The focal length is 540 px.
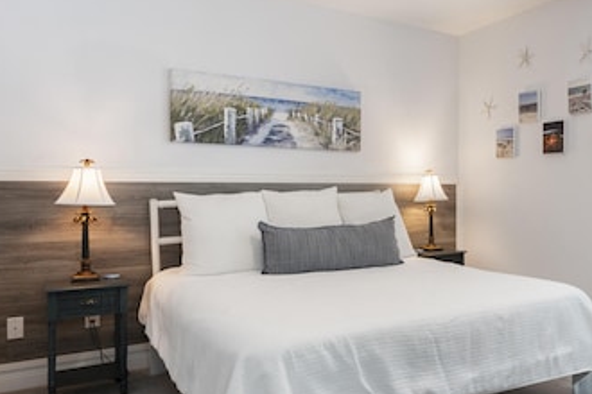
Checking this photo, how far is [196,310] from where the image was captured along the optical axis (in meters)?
2.40

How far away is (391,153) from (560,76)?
4.71 ft

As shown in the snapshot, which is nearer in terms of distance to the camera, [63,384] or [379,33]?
[63,384]

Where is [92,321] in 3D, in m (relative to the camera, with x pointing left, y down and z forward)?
(1.18, 0.75, 3.50)

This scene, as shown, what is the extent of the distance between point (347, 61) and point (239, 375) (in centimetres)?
300

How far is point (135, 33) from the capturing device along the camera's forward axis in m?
3.62

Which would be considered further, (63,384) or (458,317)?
(63,384)

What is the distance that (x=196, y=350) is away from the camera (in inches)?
84.5

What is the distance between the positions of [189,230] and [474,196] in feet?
8.01

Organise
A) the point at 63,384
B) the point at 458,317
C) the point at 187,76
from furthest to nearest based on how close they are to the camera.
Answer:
the point at 187,76, the point at 63,384, the point at 458,317

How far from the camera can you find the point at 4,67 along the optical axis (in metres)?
3.37

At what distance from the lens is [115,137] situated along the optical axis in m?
3.58

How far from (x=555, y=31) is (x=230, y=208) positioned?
259 cm

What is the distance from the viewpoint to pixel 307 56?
4.06 meters

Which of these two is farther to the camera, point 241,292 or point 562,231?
point 562,231

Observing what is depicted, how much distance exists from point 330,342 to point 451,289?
881 mm

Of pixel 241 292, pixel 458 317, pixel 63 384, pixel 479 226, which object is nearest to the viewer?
pixel 458 317

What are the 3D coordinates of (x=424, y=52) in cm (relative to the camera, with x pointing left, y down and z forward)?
(-111, -124, 449)

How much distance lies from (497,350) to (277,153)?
2.31 metres

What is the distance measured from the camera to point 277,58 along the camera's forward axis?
397 centimetres

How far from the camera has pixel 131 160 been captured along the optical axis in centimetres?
362

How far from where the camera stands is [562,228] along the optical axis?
357 cm

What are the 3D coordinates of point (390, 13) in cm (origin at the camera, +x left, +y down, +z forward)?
(-75, -144, 415)
